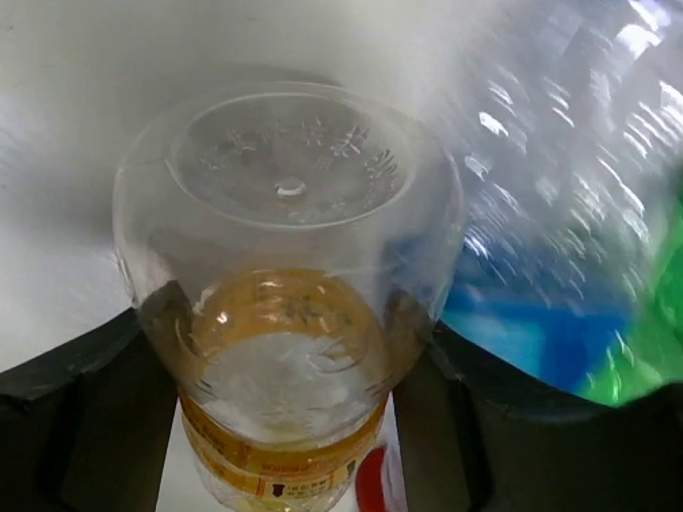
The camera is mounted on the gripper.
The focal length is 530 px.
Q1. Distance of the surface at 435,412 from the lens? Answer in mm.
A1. 90

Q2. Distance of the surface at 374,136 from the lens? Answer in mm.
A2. 156

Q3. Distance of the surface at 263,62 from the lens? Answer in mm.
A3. 136

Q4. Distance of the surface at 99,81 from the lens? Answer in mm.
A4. 124

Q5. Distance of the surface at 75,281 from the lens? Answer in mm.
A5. 149

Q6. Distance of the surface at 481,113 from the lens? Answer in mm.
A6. 168

